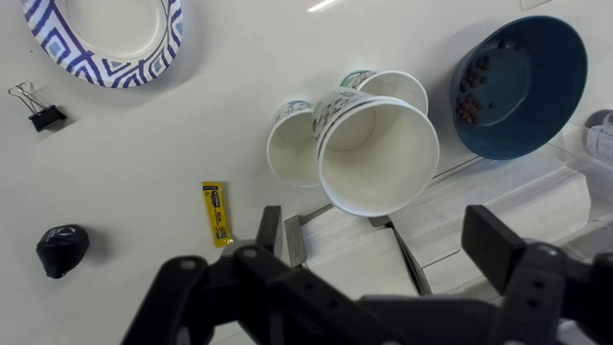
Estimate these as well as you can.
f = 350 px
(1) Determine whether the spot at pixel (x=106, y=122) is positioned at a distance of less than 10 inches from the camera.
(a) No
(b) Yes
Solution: (a)
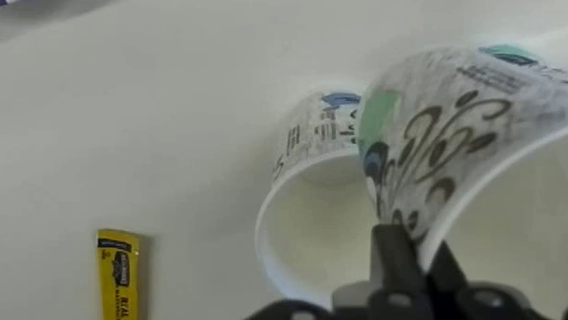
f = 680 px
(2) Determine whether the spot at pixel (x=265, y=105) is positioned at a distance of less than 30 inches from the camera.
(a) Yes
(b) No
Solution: (a)
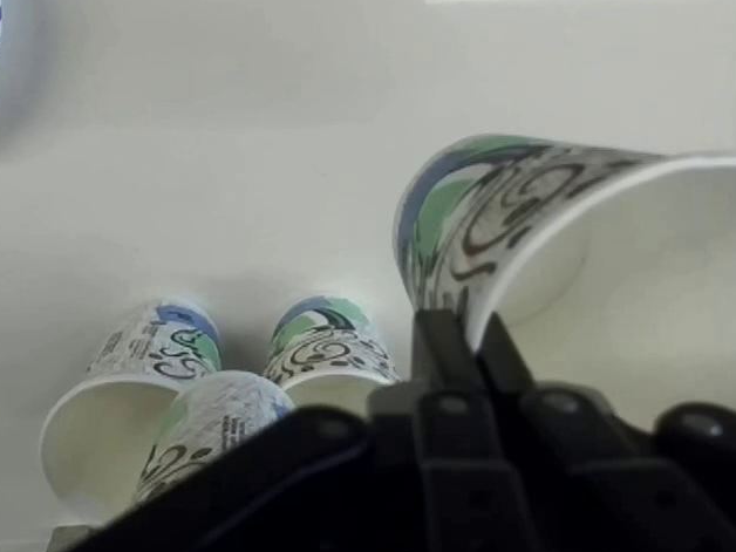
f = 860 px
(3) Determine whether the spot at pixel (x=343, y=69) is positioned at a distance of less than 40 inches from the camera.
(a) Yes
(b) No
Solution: (a)
